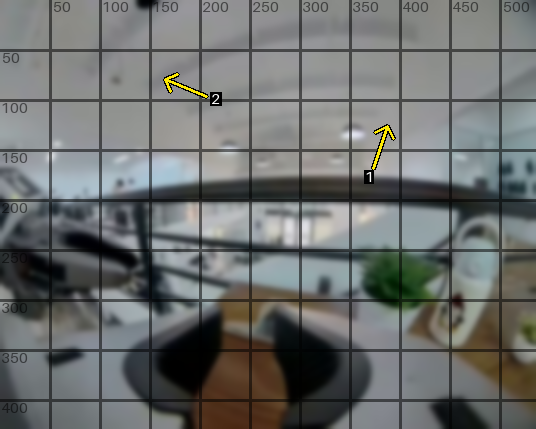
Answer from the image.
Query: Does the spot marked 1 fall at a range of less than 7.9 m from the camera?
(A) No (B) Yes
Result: B
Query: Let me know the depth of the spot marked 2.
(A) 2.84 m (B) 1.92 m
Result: A
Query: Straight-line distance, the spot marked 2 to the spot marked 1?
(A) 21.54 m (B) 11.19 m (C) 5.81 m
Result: C
